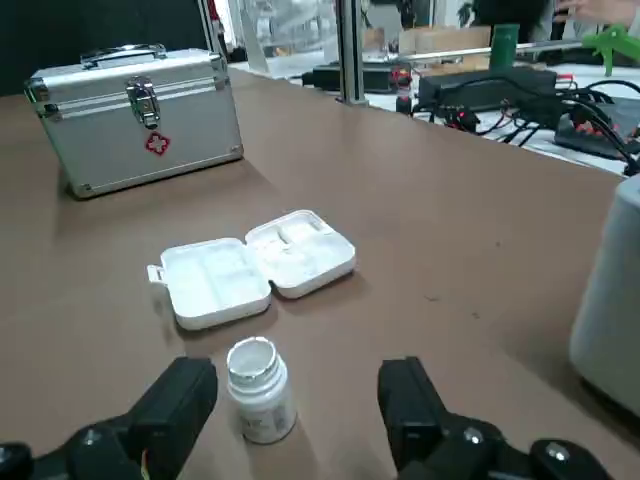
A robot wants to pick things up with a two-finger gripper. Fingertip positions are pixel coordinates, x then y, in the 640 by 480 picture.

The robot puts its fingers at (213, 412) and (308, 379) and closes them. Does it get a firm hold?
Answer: Yes

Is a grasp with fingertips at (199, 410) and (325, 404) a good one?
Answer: Yes

